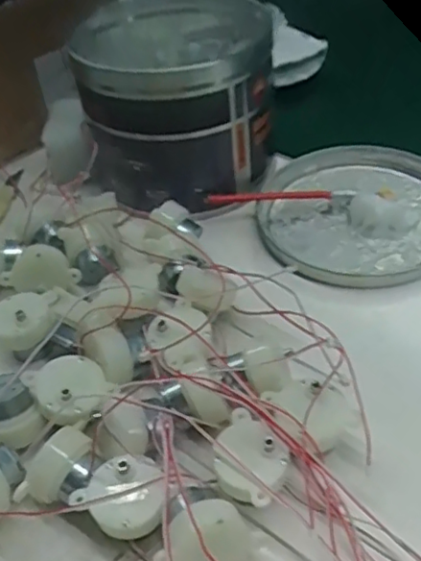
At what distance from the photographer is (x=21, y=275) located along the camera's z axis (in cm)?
35.9

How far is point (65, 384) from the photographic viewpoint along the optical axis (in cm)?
28.6

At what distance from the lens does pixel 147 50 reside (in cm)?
46.7

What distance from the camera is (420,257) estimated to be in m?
0.371

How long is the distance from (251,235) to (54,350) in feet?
0.487

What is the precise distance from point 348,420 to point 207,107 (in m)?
0.255

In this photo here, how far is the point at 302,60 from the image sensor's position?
1.702 feet

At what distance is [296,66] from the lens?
0.529m

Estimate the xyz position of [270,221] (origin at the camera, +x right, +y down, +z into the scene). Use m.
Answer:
(0.040, -0.039, 0.408)

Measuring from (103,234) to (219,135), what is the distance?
0.100 metres

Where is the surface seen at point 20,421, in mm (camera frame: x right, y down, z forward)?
(-88, 65, 284)

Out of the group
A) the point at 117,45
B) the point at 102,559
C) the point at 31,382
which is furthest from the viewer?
the point at 117,45

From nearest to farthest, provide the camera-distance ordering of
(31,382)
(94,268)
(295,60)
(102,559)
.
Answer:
1. (102,559)
2. (31,382)
3. (94,268)
4. (295,60)

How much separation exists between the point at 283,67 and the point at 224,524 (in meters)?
0.385

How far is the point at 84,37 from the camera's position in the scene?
0.429m

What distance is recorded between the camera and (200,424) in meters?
0.278

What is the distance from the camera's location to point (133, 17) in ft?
1.406

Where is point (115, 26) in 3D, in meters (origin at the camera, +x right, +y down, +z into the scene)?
(-0.066, -0.176, 0.444)

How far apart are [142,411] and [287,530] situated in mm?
80

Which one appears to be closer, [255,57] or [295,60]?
[255,57]

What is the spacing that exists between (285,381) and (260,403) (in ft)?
0.049

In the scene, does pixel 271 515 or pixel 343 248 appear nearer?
pixel 271 515

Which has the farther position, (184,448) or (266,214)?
(266,214)
